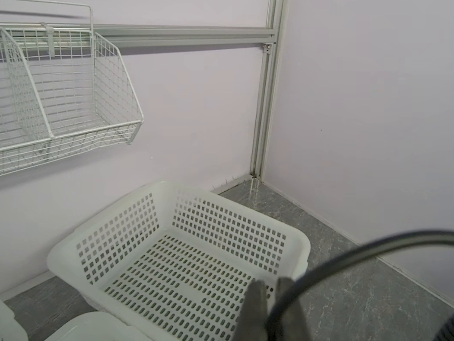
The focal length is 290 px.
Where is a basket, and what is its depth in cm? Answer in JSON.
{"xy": [163, 261], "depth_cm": 55.9}
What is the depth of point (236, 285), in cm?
53.4
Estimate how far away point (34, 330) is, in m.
0.43
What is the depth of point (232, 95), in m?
0.76
